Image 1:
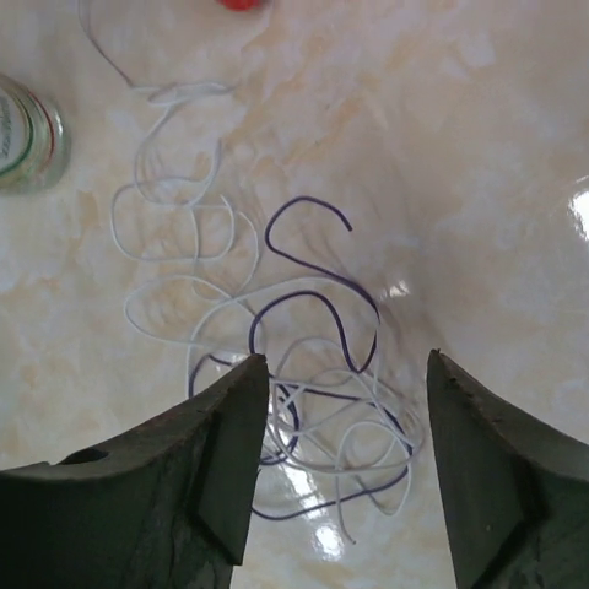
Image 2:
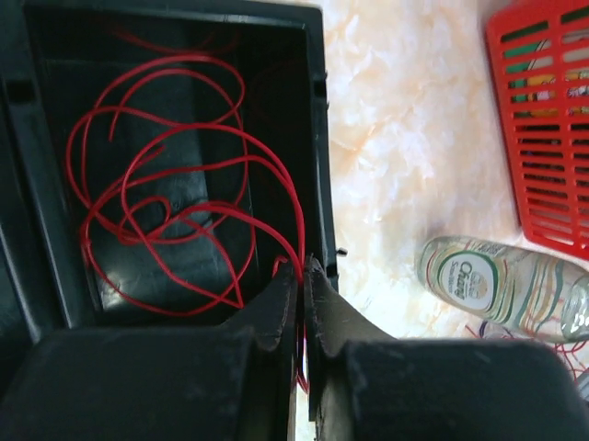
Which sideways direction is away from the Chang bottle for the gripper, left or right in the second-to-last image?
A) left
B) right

B

